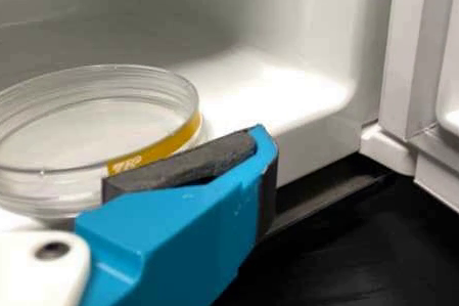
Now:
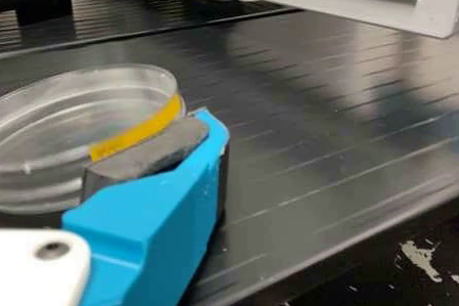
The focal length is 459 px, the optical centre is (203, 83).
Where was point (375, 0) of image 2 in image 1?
out of view
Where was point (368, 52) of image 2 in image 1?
out of view
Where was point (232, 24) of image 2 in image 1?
out of view
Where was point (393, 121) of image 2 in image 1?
out of view
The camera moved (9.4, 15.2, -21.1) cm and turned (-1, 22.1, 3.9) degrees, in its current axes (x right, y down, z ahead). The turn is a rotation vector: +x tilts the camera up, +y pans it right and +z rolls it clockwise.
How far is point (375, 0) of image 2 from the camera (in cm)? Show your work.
Match in image 1: out of view, so can't triangulate
Depth ~ 25.7 cm
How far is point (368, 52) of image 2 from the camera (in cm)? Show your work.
Match in image 1: out of view, so can't triangulate
Depth ~ 32.8 cm
